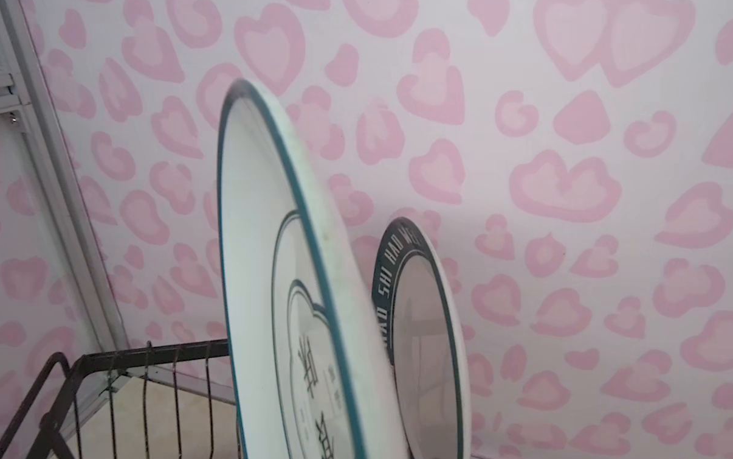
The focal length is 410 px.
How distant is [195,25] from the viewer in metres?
0.436

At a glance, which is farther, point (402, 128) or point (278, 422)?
point (402, 128)

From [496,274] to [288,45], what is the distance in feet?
1.004

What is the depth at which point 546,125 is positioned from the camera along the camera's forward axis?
0.368 metres

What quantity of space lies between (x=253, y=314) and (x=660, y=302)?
0.409 m

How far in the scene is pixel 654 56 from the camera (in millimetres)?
323

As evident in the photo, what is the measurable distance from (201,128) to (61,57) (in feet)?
0.561

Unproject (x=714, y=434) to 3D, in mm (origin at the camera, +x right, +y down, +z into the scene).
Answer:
(408, 223, 427)

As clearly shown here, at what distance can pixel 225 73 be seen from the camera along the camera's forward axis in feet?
1.467

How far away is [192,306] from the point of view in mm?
606

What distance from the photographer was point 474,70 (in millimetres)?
372

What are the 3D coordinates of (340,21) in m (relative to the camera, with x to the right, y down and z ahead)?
(-0.022, -0.178, 0.393)

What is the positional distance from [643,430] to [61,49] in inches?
30.99

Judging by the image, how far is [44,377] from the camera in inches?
11.51

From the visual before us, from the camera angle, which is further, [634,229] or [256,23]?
[256,23]

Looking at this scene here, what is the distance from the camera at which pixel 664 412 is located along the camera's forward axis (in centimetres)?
43.7

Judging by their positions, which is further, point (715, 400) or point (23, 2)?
point (23, 2)
